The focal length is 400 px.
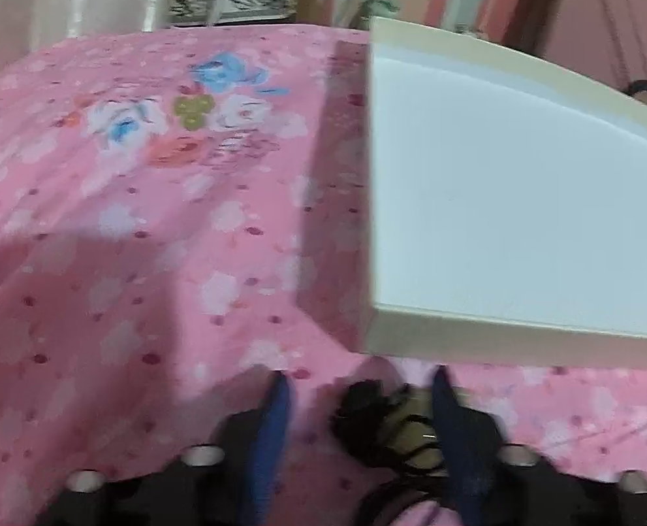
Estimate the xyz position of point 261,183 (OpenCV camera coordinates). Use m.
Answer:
(-0.028, -0.036, 0.179)

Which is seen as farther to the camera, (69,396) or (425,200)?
(425,200)

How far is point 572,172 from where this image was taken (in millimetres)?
222

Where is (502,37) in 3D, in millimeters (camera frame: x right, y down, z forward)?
(482, -639, 920)

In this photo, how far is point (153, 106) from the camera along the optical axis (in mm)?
185

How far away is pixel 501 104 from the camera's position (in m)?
0.258

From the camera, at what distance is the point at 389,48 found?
266mm

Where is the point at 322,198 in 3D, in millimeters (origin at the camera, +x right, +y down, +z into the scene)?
(-1, -29, 180)

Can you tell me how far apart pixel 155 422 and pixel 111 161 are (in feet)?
0.400

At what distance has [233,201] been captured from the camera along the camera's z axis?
17.0 centimetres

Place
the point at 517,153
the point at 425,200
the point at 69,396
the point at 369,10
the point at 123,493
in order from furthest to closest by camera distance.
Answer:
the point at 369,10 → the point at 517,153 → the point at 425,200 → the point at 69,396 → the point at 123,493

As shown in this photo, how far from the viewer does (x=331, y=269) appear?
15.8 centimetres

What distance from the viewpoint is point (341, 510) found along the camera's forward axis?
10.5 centimetres

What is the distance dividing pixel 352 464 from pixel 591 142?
289 mm

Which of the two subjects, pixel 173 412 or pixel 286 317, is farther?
pixel 286 317

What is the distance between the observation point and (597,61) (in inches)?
31.02

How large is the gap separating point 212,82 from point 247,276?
0.129 meters

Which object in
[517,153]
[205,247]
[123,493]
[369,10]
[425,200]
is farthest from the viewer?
[369,10]

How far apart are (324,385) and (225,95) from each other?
0.562 feet

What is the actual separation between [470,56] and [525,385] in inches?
9.58

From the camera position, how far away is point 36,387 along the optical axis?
0.110 m

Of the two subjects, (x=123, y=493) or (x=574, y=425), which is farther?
(x=574, y=425)

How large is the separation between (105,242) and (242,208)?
60mm
